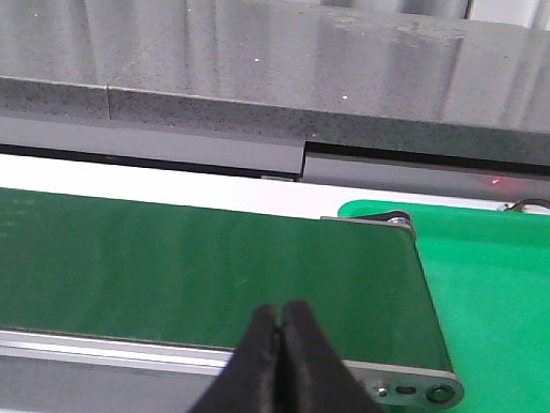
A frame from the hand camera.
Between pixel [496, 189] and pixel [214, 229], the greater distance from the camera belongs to pixel [496, 189].
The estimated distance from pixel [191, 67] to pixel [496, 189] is 0.403 m.
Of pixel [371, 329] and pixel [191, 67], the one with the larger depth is pixel [191, 67].
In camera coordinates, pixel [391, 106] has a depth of 0.613 m.
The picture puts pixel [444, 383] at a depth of 0.304 m.
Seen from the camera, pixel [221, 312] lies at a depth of 0.336 m.
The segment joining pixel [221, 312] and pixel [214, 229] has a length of 0.092 m.
